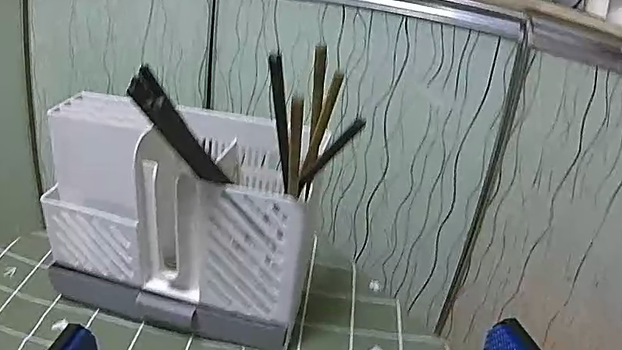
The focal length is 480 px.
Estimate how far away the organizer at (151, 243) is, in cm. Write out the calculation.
True span ≈ 19.1 cm
Edges: (155, 324), (192, 109)
Apparent span = √((192 − 155)² + (324 − 109)²) = 218 px
Distance = focal length × true span ÷ apparent span = 480 × 19.1 ÷ 218 = 42.1 cm
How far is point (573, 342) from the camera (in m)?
0.675
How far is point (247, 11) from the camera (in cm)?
67.4
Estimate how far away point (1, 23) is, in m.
0.785
